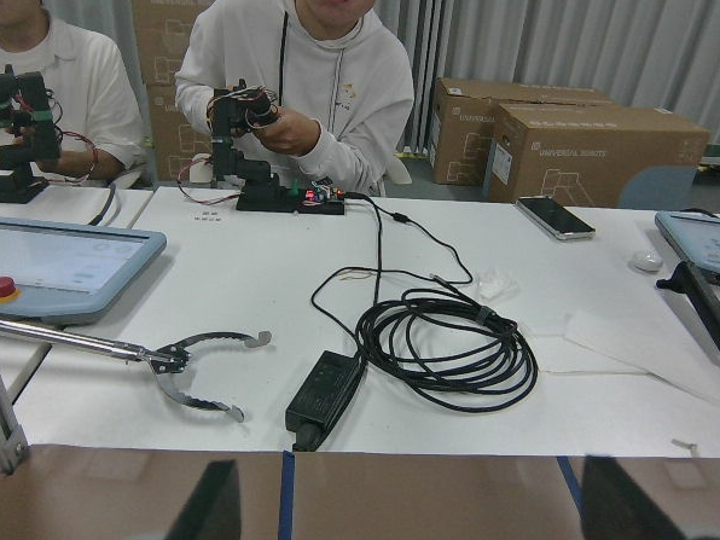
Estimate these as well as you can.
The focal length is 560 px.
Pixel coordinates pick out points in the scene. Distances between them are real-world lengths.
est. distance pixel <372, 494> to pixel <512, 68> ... 3.2 m.
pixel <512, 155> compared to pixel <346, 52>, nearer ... Pixel <346, 52>.
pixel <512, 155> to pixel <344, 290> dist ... 2.0 m.
